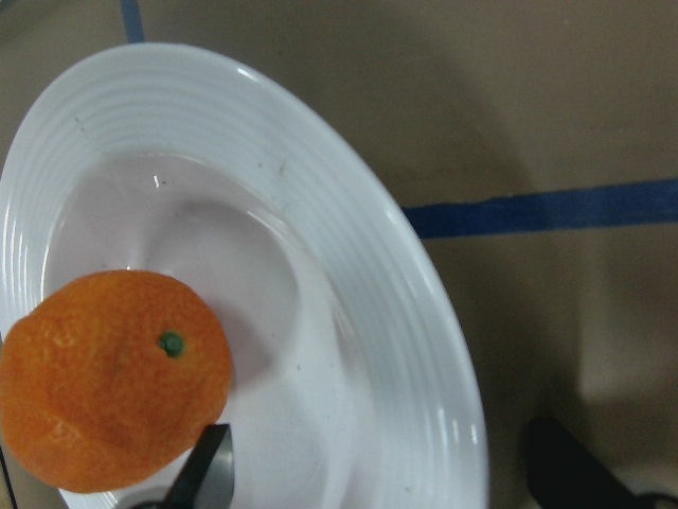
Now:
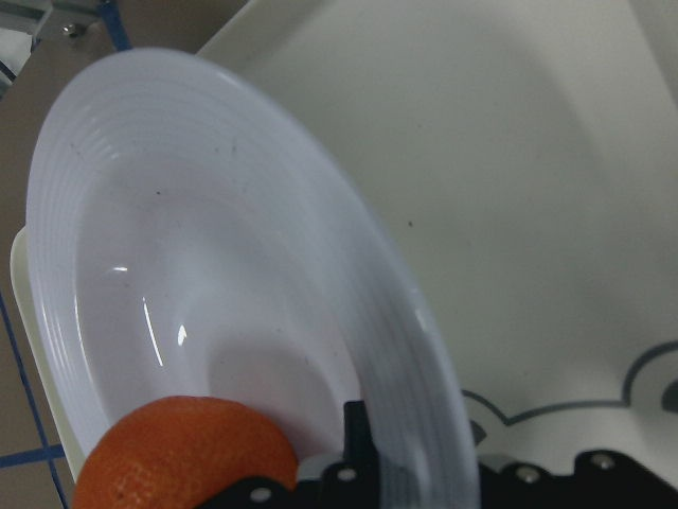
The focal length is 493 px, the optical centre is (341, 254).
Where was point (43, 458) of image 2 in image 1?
out of view
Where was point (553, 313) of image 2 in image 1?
out of view
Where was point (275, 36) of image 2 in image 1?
out of view
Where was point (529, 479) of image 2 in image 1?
on the gripper
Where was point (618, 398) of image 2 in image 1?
out of view
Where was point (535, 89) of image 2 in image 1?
out of view
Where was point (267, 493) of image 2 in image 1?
on the gripper
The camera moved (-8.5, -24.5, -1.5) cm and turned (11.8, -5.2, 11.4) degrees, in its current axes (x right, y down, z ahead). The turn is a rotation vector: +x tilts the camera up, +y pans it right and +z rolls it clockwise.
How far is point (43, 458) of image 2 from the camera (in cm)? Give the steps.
In image 1: out of view, so can't triangulate
Depth ≈ 37.7 cm
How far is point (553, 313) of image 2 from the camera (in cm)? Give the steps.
In image 1: out of view, so can't triangulate
Depth ≈ 14.5 cm
